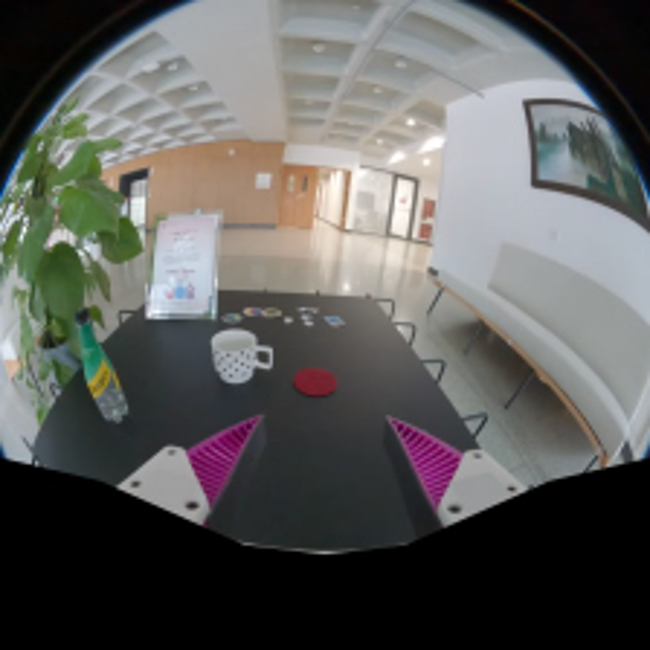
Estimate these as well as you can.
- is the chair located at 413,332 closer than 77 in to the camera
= yes
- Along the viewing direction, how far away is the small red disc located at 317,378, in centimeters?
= 52.7
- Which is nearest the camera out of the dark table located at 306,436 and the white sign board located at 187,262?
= dark table
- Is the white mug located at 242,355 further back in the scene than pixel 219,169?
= no
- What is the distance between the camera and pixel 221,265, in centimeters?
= 322.1
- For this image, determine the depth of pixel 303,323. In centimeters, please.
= 75.9
